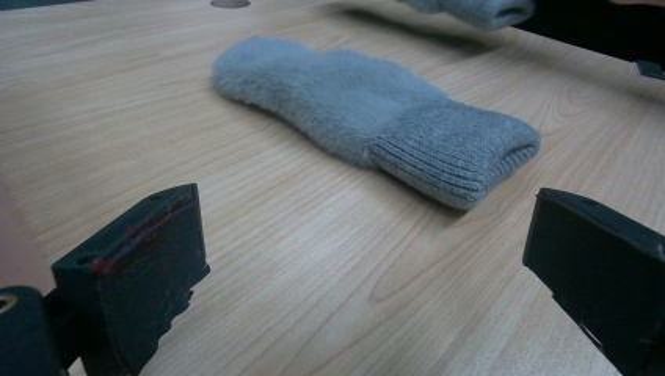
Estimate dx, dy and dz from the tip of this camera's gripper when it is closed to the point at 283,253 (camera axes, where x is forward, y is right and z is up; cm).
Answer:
(3.9, -3.2, -2.2)

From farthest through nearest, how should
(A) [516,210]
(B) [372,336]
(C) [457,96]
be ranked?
1. (C) [457,96]
2. (A) [516,210]
3. (B) [372,336]

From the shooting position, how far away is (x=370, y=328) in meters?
0.130

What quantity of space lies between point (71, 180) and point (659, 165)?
1.180ft

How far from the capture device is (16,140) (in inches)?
7.80

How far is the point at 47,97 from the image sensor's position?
236mm

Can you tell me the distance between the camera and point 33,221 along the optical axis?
0.155 m

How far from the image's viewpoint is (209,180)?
7.27 inches

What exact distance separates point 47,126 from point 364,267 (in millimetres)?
214

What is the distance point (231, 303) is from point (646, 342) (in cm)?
12.2

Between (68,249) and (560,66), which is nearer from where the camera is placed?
(68,249)

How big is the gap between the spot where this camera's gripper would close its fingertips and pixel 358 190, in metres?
0.075

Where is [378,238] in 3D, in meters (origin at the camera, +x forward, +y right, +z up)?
(0.163, 0.022, -0.024)

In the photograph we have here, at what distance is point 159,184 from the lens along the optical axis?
18.0 cm

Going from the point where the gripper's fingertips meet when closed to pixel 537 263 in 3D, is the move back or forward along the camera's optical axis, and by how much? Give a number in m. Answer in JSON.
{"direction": "back", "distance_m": 0.025}

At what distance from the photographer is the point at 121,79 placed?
26.4cm

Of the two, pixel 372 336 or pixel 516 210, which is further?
pixel 516 210

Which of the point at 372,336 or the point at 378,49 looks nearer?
the point at 372,336

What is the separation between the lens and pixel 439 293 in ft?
0.470

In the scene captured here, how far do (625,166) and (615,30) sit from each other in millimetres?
320

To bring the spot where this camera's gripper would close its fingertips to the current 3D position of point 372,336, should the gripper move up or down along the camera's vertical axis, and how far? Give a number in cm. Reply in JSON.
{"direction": "down", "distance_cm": 4.8}

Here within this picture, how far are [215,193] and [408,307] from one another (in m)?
0.110

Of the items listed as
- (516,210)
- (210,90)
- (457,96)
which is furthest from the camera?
(457,96)

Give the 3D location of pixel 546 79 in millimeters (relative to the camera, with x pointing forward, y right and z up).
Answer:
(324, 205, 105)

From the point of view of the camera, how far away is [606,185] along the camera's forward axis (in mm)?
207

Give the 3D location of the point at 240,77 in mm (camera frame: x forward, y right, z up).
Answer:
(241, -65, 79)

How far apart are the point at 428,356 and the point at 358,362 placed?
0.086 feet
